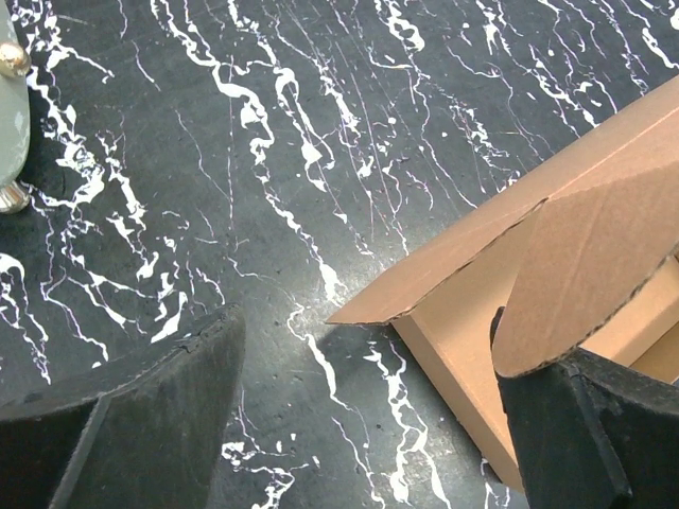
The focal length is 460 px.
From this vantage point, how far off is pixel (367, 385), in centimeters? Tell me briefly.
From the lens, pixel (367, 385) is about 34.5 cm away.

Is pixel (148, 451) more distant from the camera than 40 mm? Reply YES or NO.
YES.

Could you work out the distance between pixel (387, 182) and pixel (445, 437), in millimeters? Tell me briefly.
The vector from pixel (387, 182) to pixel (445, 437) has a length of 209 mm.

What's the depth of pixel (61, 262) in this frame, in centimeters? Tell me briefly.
Along the camera's viewing axis, pixel (61, 262) is 35.0 cm out.

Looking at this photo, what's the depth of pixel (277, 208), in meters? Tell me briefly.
Relative to the camera, pixel (277, 208) sits at a depth of 0.376 m.

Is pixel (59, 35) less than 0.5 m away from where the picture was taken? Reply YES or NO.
YES.

